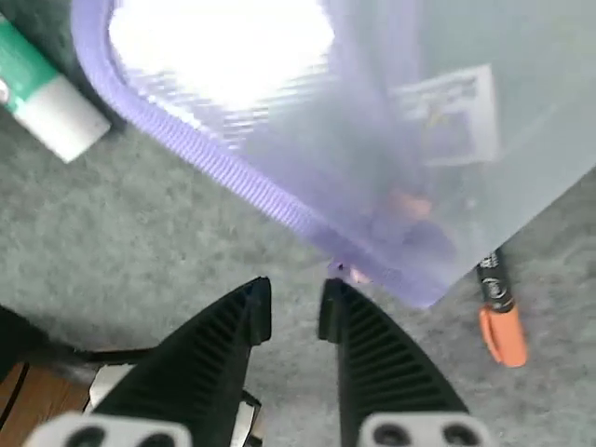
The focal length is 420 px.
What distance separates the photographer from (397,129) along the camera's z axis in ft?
0.449

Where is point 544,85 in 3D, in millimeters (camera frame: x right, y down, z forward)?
(69, -41, 123)

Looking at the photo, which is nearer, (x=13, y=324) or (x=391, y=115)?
(x=391, y=115)

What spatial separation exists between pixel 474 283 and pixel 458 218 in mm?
38

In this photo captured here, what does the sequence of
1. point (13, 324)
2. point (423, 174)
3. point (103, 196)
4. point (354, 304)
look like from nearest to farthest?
point (354, 304) < point (423, 174) < point (103, 196) < point (13, 324)

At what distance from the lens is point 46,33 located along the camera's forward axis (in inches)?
5.15

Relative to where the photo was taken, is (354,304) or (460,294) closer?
(354,304)

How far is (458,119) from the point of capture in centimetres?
13.3

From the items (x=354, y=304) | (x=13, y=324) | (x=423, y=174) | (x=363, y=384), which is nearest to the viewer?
(x=363, y=384)

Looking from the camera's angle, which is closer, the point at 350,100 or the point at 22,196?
the point at 350,100

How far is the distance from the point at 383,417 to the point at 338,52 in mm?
97

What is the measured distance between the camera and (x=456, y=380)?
223mm

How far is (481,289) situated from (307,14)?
0.123 meters

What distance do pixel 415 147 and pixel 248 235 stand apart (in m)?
0.077

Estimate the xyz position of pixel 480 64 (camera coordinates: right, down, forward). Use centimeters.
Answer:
(5.0, -4.6, 12.2)

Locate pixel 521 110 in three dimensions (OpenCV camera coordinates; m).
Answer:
(0.065, -0.035, 0.128)

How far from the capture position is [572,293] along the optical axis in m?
0.174

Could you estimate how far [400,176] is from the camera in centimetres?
14.7

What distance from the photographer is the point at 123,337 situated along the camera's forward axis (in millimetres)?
234

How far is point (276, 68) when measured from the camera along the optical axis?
124 millimetres

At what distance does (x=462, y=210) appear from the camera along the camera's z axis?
0.154 meters

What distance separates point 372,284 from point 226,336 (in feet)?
0.318

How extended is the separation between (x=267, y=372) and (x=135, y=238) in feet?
0.356
